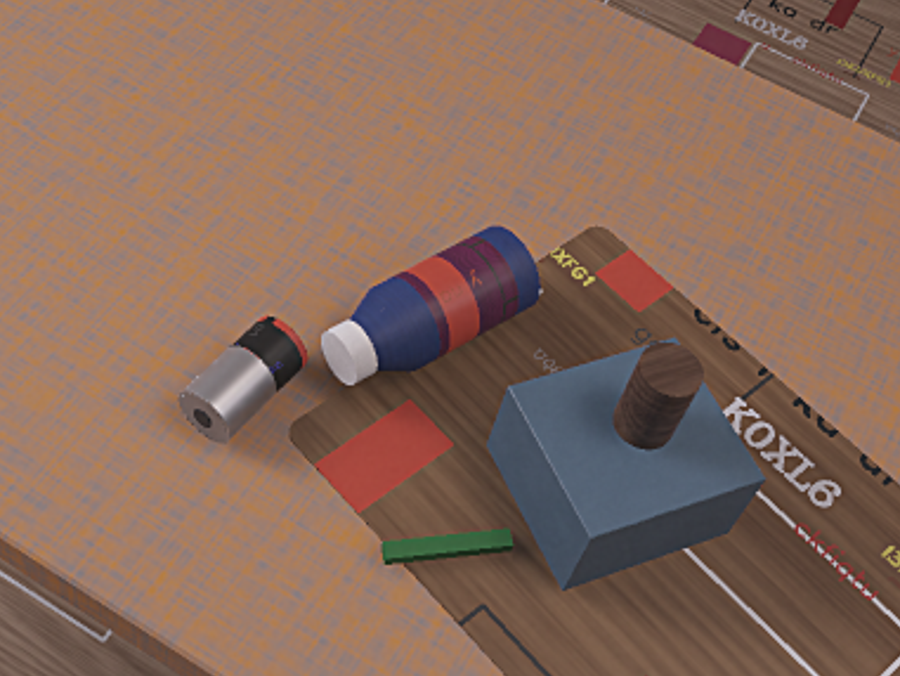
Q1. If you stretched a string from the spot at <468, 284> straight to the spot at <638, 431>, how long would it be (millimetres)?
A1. ~120 millimetres

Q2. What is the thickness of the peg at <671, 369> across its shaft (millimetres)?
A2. ~29 millimetres

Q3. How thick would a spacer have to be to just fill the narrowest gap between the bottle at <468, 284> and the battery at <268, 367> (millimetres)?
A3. ~9 millimetres

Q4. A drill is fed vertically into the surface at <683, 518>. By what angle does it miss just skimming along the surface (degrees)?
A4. ~1°

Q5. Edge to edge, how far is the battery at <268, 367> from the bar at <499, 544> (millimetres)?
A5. ~89 millimetres

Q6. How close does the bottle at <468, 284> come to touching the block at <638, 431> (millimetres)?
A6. ~46 millimetres

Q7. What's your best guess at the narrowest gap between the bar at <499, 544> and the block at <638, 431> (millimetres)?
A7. ~12 millimetres

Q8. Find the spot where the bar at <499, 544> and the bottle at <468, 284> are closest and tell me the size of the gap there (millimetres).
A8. ~82 millimetres

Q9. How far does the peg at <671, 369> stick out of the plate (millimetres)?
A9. ~45 millimetres

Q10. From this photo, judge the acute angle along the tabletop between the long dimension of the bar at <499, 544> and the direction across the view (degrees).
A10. ~12°

